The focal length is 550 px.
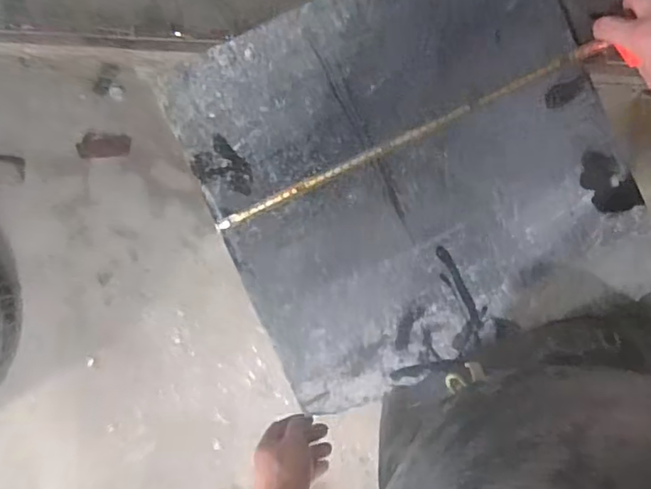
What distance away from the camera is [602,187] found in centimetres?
50.7

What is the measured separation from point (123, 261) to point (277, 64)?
1126mm

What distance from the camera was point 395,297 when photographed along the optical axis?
1.910 feet

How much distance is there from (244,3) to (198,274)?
38.75 inches

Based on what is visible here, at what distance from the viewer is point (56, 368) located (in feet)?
5.47

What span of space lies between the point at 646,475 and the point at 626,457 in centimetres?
1.4

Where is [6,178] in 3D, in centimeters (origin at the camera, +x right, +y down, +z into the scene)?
(-75.6, -17.2, 150.7)

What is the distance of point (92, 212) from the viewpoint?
60.98 inches

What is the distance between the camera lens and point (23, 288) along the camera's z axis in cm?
160.6

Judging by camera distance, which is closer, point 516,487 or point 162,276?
point 516,487

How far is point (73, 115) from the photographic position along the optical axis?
1.47m

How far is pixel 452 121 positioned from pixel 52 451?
1.60m

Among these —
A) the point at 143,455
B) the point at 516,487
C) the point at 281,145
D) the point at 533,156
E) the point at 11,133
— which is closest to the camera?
the point at 516,487

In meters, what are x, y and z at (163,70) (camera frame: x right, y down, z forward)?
(-0.164, -0.184, 0.601)

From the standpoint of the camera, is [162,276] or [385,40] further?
[162,276]

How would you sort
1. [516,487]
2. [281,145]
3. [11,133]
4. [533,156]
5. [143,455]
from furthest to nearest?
[143,455]
[11,133]
[281,145]
[533,156]
[516,487]

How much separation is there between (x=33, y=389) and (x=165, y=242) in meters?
0.56

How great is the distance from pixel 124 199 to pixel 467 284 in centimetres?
116.7

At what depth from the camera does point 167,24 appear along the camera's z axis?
59.7 centimetres

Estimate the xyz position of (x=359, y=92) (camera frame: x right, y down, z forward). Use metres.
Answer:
(0.035, -0.155, 0.554)

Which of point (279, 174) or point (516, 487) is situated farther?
point (279, 174)

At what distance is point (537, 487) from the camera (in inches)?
9.12

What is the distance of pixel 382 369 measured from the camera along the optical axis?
1.968 feet
